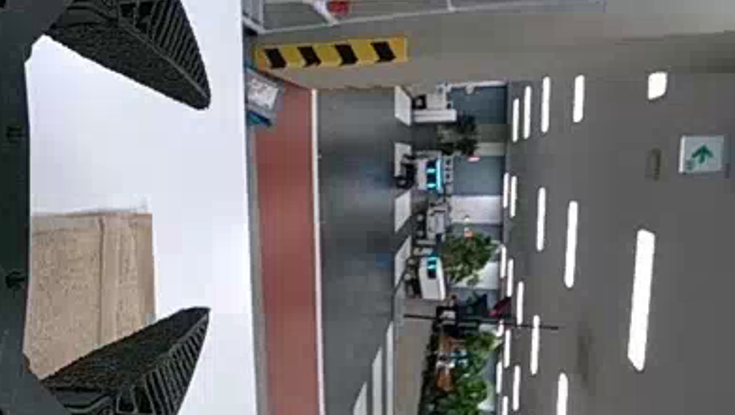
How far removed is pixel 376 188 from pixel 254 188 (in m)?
3.07

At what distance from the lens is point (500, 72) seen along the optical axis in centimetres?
229.1

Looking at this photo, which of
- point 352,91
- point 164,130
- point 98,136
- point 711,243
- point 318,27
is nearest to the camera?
point 98,136

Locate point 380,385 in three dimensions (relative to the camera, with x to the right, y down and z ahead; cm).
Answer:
(18.1, 244.7, 556.1)

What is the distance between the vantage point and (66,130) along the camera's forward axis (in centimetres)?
27.7

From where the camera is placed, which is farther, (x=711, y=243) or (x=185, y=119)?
(x=711, y=243)

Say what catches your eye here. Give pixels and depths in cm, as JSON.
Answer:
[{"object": "towel", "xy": [89, 284], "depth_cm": 29.5}]

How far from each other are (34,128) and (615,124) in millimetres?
5072

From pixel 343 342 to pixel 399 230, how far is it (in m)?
3.37

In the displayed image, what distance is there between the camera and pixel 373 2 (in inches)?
74.92

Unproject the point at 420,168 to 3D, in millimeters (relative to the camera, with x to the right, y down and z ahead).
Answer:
(878, -658, 6795)

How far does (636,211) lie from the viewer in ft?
12.56

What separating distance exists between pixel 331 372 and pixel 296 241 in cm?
139.2

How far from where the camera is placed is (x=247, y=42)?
6.728ft

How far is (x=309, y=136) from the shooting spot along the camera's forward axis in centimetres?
299.0

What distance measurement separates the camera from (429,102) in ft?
28.46

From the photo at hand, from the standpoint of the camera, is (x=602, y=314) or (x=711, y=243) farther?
(x=602, y=314)

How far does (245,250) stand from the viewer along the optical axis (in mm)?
512
